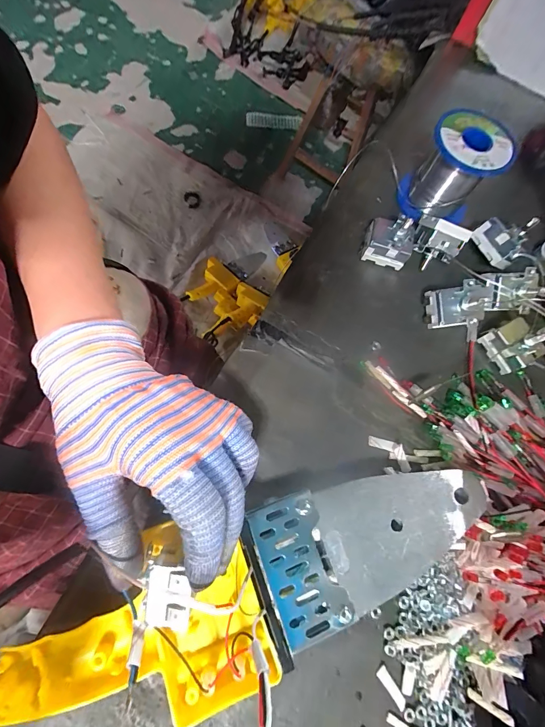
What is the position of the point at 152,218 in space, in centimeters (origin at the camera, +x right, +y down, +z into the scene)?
(-41.0, -49.1, 118.2)

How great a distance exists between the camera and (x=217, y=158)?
136.3cm

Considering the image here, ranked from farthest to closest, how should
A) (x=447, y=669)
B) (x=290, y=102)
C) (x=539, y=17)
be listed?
(x=290, y=102)
(x=539, y=17)
(x=447, y=669)

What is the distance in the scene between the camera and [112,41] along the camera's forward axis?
1523 millimetres

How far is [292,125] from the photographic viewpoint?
1.500 m

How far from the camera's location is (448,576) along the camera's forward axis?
232mm

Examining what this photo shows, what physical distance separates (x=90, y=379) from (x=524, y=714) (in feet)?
1.049

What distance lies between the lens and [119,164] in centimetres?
132.1

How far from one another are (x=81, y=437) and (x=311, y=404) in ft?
0.505

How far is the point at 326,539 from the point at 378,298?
0.196 m

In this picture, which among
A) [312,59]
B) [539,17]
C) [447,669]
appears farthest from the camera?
[312,59]

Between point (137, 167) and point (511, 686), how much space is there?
158.9 centimetres

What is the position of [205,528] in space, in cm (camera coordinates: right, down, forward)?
(-3.0, 7.4, 15.3)

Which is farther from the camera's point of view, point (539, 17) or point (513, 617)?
point (539, 17)

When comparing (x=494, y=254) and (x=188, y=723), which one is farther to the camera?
(x=494, y=254)

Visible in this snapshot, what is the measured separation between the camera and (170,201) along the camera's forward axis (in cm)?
126.1

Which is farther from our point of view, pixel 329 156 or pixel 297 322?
pixel 329 156

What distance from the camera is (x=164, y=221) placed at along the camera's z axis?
1.218m

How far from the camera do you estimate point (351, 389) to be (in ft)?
0.871

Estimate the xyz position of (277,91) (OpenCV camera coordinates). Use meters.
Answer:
(0.020, -1.246, 1.626)

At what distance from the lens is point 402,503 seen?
227mm

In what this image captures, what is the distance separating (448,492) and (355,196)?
26.8 cm

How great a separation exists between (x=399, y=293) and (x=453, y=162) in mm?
106
